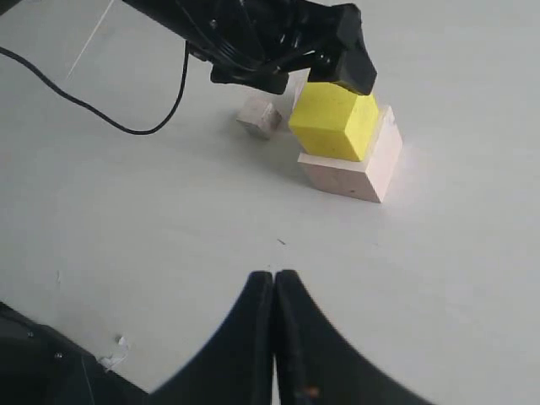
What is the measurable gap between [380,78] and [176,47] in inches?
16.04

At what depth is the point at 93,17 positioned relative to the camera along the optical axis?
95.5 centimetres

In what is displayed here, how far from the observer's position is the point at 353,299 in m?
0.44

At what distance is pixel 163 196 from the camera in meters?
0.63

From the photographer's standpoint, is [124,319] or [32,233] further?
[32,233]

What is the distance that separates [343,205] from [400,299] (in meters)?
0.12

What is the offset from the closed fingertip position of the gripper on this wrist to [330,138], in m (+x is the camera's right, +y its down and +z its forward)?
(0.057, -0.079, 0.274)

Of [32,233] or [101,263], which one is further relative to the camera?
[32,233]

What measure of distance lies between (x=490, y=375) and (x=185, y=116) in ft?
1.77

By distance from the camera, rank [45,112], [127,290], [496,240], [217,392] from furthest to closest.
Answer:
1. [45,112]
2. [127,290]
3. [496,240]
4. [217,392]

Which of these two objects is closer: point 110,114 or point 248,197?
point 248,197

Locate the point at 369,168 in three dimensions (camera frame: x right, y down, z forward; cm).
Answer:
(10.1, -1.8, 42.0)

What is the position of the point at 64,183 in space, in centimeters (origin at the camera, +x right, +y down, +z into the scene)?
(-36.3, -0.5, 74.5)

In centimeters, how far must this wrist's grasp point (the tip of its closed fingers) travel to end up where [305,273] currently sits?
36.6

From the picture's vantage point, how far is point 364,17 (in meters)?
0.61

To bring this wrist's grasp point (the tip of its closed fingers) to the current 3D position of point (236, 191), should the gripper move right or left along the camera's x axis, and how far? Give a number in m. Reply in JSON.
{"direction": "left", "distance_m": 0.046}

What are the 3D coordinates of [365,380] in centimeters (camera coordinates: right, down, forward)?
(1.5, 3.1, 6.7)

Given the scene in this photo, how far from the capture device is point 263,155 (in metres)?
0.58

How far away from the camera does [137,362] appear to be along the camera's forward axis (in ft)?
1.71

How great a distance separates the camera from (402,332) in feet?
1.34

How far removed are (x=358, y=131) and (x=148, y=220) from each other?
1.188ft

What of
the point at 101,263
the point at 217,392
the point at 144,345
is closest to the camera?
the point at 217,392

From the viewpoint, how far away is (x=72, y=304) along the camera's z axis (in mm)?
612

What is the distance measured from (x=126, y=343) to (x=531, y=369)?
45.0 cm

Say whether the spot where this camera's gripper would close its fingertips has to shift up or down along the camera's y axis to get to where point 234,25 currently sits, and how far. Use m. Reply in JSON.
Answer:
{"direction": "up", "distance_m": 0.136}

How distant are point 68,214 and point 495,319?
63.5 centimetres

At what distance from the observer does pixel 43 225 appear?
0.72m
